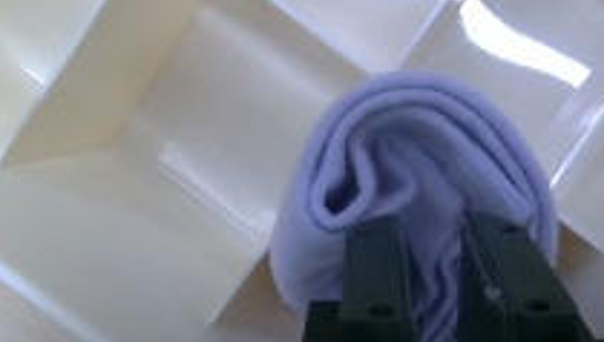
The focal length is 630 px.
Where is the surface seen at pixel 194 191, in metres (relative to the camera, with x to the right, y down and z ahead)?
(-0.031, 0.006, 0.186)

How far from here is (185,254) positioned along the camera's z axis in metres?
0.160

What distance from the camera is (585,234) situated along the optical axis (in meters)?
0.124

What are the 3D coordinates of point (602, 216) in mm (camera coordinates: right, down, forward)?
(70, 11, 138)

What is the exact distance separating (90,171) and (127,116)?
0.024 metres

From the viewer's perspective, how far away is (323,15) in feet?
0.577

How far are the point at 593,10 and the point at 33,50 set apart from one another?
0.513ft

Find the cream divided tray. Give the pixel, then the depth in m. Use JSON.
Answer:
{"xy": [96, 242], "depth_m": 0.139}

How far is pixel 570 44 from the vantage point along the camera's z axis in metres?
0.165

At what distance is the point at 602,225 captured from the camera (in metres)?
0.135

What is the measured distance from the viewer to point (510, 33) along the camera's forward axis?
168 mm

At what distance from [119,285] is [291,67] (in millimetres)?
80

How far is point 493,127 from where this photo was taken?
0.312ft

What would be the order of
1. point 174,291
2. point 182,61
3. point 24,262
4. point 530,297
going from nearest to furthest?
1. point 530,297
2. point 24,262
3. point 174,291
4. point 182,61

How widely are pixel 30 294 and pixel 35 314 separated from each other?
98 millimetres

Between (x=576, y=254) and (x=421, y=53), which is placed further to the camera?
(x=421, y=53)

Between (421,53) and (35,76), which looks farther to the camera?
(35,76)

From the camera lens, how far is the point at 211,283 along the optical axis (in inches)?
6.08

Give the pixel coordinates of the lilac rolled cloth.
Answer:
(415, 156)
